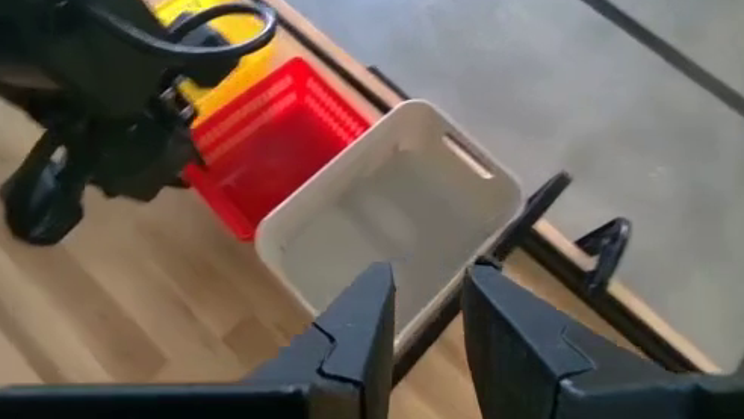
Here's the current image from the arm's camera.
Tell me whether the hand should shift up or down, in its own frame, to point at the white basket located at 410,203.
down
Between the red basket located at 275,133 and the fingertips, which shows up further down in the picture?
The fingertips.
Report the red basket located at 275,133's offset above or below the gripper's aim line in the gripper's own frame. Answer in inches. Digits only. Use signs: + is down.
2.6
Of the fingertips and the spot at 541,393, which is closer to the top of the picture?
The fingertips.
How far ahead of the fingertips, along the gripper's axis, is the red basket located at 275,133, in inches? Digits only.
16.7
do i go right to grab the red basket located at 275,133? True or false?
False.
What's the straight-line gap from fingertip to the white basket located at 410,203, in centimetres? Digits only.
38.3
